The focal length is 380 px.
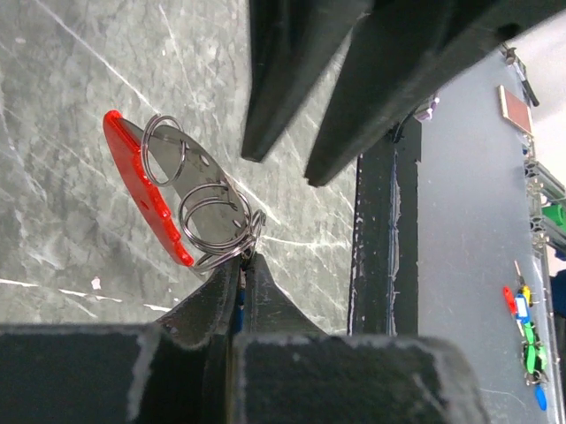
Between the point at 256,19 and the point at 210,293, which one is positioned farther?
the point at 256,19

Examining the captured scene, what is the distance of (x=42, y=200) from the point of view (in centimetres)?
24.6

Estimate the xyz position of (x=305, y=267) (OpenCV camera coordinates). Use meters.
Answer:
(0.022, 0.055, 0.381)

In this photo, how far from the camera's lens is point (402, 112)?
13.3cm

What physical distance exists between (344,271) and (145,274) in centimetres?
21.7

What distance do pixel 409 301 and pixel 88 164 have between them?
383 millimetres

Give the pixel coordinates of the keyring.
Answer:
(215,222)

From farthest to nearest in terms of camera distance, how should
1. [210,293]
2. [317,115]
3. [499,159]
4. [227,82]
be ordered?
1. [499,159]
2. [317,115]
3. [227,82]
4. [210,293]

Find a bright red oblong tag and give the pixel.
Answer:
(141, 189)

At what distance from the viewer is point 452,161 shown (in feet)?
2.021

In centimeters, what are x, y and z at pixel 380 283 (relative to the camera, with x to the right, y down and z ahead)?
(11.3, 8.3, 44.8)

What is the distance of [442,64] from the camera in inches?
4.79

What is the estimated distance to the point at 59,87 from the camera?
26.6 centimetres

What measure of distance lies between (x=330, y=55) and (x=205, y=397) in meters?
0.099

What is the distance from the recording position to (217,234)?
138 millimetres

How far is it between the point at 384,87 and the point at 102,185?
0.719ft

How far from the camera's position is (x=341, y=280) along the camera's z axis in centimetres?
41.0

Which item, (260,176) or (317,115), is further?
(317,115)

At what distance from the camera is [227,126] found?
35.4 cm
